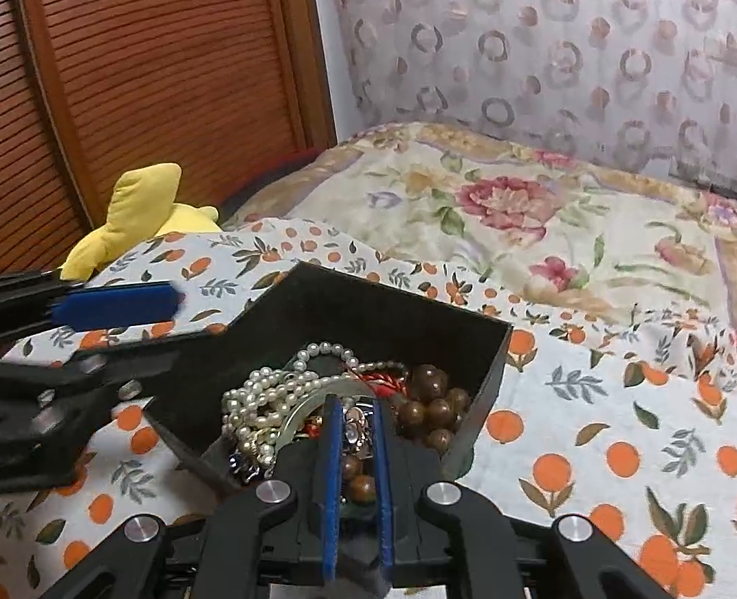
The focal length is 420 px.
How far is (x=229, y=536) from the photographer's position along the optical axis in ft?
0.213

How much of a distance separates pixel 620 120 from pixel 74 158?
1.982m

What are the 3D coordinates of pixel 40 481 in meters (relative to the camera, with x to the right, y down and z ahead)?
(-0.078, 0.044, 0.072)

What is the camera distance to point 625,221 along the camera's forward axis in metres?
0.878

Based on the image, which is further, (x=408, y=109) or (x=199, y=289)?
(x=408, y=109)

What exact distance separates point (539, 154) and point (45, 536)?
1.375 meters

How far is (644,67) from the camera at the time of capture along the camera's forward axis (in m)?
1.317

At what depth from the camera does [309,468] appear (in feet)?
0.303

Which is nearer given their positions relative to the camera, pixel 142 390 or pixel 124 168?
pixel 142 390

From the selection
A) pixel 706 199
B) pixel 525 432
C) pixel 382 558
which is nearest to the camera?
pixel 382 558

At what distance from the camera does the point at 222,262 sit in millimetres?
369

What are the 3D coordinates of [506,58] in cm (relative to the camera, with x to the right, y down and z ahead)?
(62.9, -109.2, 162.2)

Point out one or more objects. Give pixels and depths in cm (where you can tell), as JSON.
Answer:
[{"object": "floral bedspread", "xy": [531, 213], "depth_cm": 93.3}, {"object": "orange-print cloth", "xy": [669, 461], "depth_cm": 17.6}, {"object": "pearl strand", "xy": [263, 392]}, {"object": "yellow plush toy", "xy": [139, 213], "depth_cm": 54.3}]

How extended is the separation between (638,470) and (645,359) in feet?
1.222

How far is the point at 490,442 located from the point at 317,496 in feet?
0.497

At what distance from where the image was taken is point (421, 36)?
5.722ft

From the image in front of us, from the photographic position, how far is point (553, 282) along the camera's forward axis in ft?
2.389

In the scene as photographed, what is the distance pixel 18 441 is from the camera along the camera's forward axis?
2.59 inches
